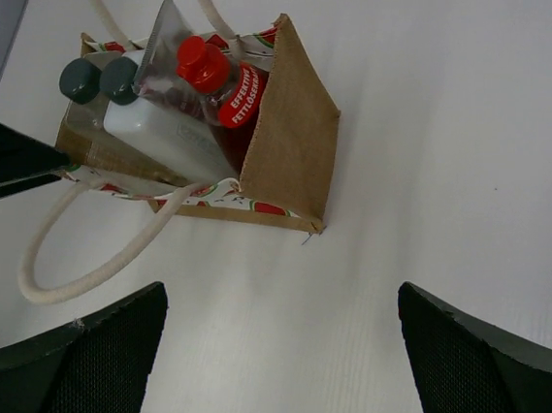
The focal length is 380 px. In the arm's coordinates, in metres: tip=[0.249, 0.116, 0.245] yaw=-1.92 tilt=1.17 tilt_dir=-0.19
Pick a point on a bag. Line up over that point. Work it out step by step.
Bag: at (295, 145)
Going straight down, the gripper lands at: (367, 319)
Gap right in the image ≈ -0.039 m
Gap up in the image ≈ 0.139 m
Image right, in the arm's axes = (cos(yaw), sin(yaw)) = (cos(-1.92), sin(-1.92)) = (-0.342, -0.940)
Image up, in the arm's axes = (-sin(yaw), cos(yaw)) = (0.940, -0.342)
Move = gap right * image right + gap up * image up = -0.039 * (-0.342, -0.940) + 0.139 * (0.940, -0.342) = (0.144, -0.011) m
Target = tip + move = (0.249, 0.116) + (0.144, -0.011) = (0.393, 0.105) m
Length of the move = sqrt(0.144^2 + (-0.011)^2) = 0.144 m
Lined up before the move (within 0.02 m)? 0.144 >= 0.02, so no
